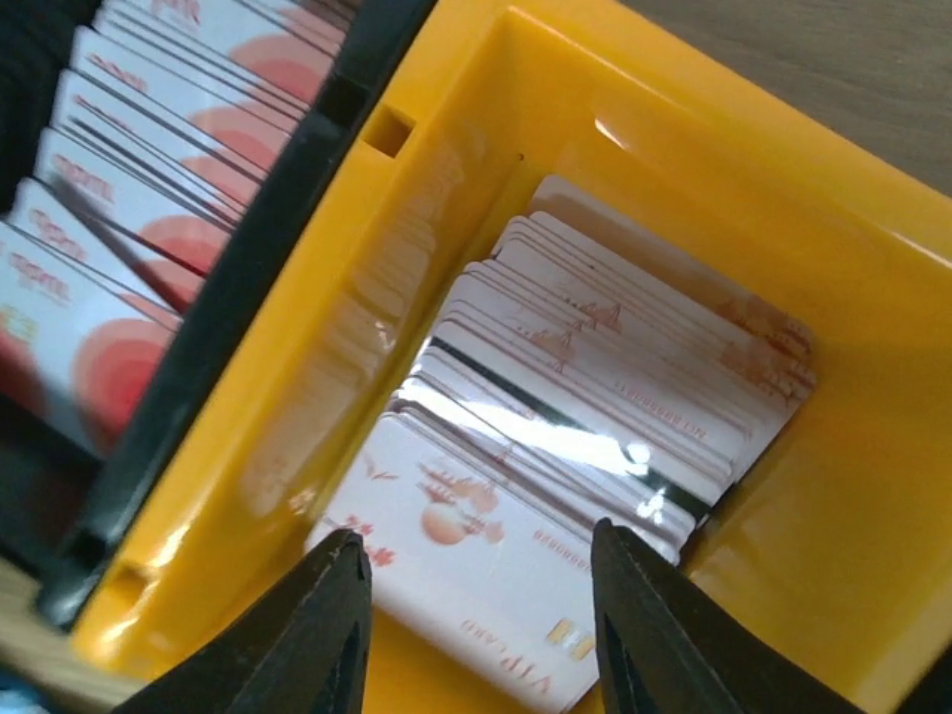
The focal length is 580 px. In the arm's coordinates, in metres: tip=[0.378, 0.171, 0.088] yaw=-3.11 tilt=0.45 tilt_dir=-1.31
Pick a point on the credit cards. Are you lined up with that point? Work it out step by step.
Credit cards: at (595, 432)
Spot straight below the gripper: (504, 481)
Error right in the image ≈ 0.023 m
Error up in the image ≈ 0.012 m
Image right, in the arm's axes = (cos(yaw), sin(yaw)) = (cos(-3.11), sin(-3.11)) = (-1.000, -0.032)
Image up, in the arm's axes = (-sin(yaw), cos(yaw)) = (0.032, -1.000)
Move = error right * image right + error up * image up = 0.023 * (-1.000, -0.032) + 0.012 * (0.032, -1.000) = (-0.023, -0.013) m
Goal = tip + move = (0.378, 0.171) + (-0.023, -0.013) = (0.355, 0.158) m
Length of the move = sqrt((-0.023)^2 + (-0.013)^2) = 0.026 m
Lined up (within 0.02 m)? 0.026 >= 0.02, so no
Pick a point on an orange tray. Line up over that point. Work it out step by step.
Orange tray: at (833, 296)
Spot straight below the gripper: (504, 481)
Error right in the image ≈ 0.070 m
Error up in the image ≈ 0.045 m
Image right, in the arm's axes = (cos(yaw), sin(yaw)) = (cos(-3.11), sin(-3.11)) = (-1.000, -0.032)
Image up, in the arm's axes = (-sin(yaw), cos(yaw)) = (0.032, -1.000)
Move = error right * image right + error up * image up = 0.070 * (-1.000, -0.032) + 0.045 * (0.032, -1.000) = (-0.069, -0.047) m
Goal = tip + move = (0.378, 0.171) + (-0.069, -0.047) = (0.309, 0.124) m
Length of the move = sqrt((-0.069)^2 + (-0.047)^2) = 0.083 m
Lined up already (within 0.02 m)? 0.083 >= 0.02, so no
